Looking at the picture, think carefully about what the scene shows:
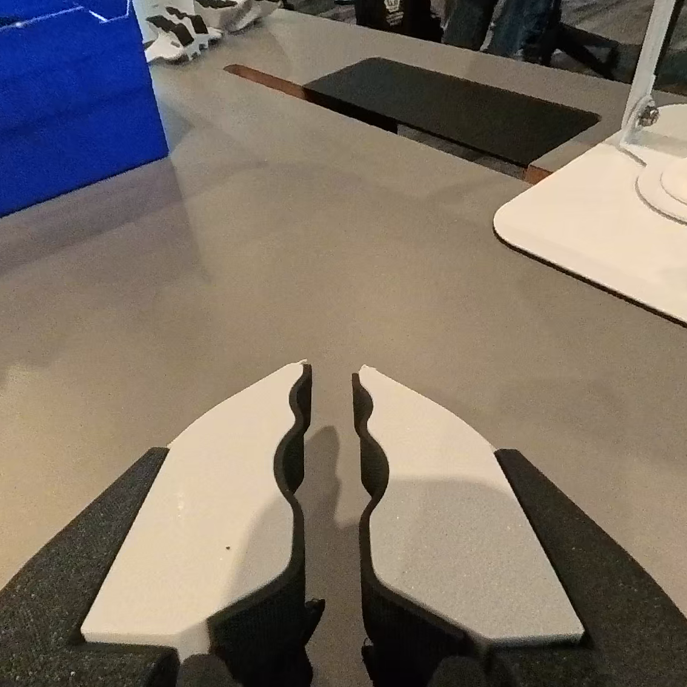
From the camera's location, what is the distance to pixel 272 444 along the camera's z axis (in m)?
0.09

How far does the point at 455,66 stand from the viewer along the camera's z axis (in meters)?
0.51

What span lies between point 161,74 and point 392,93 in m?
0.27

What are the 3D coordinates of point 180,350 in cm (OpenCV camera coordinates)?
(-8.4, 0.6, 25.1)

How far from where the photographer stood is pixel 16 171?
35.7cm

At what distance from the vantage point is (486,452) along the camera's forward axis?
9.2cm

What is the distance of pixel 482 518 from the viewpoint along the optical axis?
0.250 ft

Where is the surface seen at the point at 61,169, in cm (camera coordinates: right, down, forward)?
(-20.8, -12.3, 37.6)

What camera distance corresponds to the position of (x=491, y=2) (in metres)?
1.96

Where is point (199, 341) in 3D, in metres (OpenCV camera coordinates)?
(-0.075, 0.002, 0.254)

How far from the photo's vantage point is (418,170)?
1.202 ft

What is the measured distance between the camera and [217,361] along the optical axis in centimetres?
24.2

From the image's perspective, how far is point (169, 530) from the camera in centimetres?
7.3
